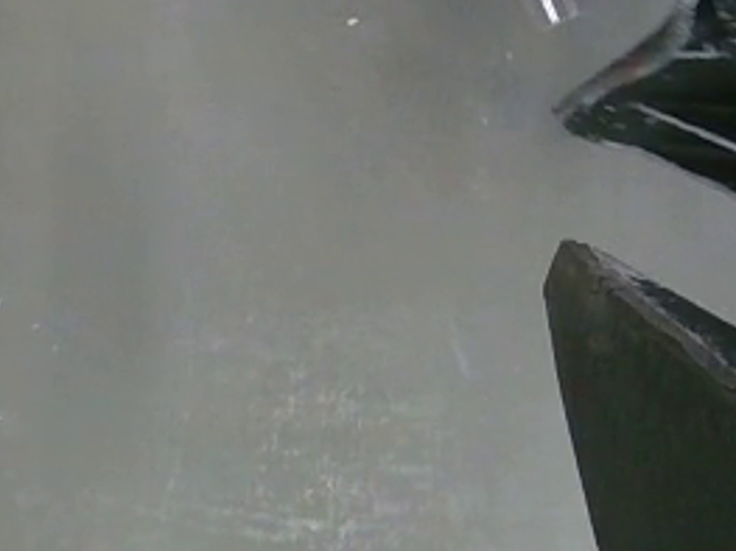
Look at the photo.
Input: how far away is the surface at (x=1, y=440) from the camera in this shot
A rough figure will do.
Output: ~32 cm
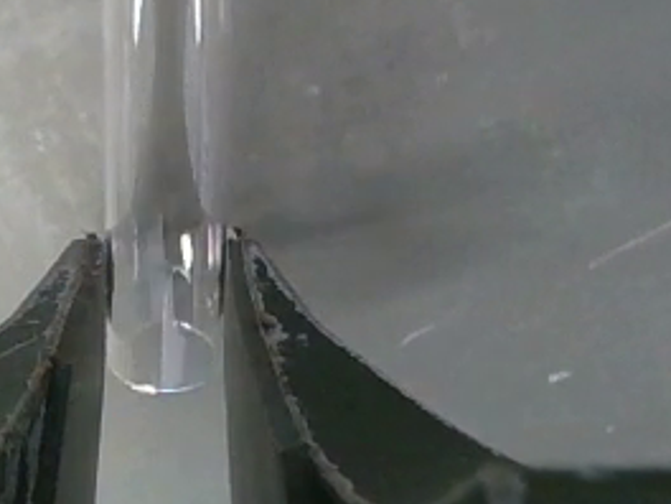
Input: how far away is the surface at (x=181, y=6) from the camera in this shot
A rough figure will do.
Output: ~14 cm
